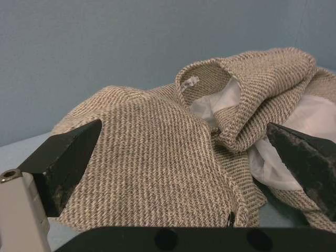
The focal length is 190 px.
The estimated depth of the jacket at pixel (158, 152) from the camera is 17.3 centimeters.
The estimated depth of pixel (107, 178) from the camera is 15.1 centimeters.
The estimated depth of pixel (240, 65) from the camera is 20.9 centimeters.
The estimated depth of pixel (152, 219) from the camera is 15.0 centimeters.
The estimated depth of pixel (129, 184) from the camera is 15.6 centimeters.
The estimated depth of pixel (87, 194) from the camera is 14.3 centimeters.
